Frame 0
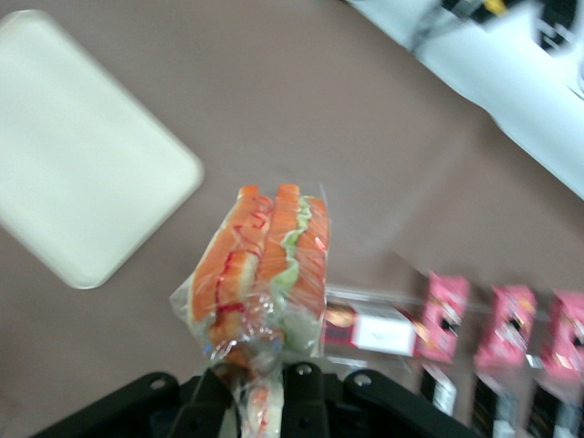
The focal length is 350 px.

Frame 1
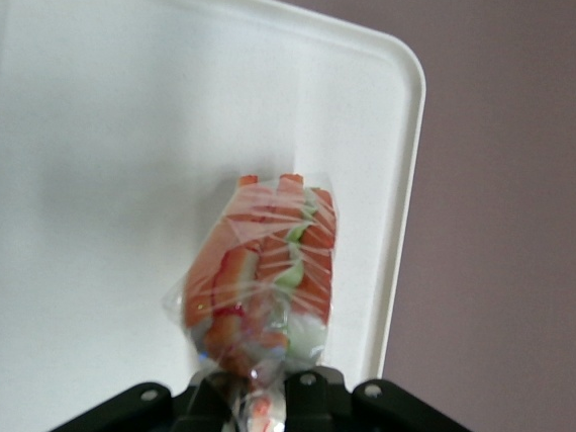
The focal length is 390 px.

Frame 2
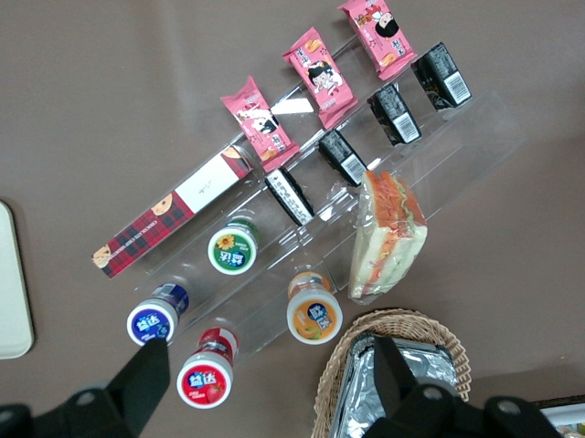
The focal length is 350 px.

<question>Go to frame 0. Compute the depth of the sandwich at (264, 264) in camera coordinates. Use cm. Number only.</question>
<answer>13.3</answer>
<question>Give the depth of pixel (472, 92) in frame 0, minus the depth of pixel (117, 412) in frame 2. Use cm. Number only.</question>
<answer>47.2</answer>
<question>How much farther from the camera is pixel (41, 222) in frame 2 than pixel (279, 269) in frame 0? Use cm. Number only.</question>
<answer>42.4</answer>
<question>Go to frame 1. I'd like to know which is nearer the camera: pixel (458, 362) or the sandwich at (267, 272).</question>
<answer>sandwich at (267, 272)</answer>
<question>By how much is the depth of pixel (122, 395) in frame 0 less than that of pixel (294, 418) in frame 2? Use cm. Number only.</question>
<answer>52.0</answer>
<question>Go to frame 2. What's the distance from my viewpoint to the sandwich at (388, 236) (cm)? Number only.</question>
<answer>31.9</answer>
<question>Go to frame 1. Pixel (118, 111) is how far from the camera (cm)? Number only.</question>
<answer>22.5</answer>
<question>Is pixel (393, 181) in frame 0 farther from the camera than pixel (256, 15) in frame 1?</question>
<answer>yes</answer>
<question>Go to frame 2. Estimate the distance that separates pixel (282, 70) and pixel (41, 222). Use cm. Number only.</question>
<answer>45.0</answer>
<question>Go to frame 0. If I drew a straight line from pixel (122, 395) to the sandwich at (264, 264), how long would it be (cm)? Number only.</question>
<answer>6.1</answer>
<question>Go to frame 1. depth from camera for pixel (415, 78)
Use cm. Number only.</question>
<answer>26.3</answer>
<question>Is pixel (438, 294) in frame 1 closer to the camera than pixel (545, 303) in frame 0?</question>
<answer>yes</answer>
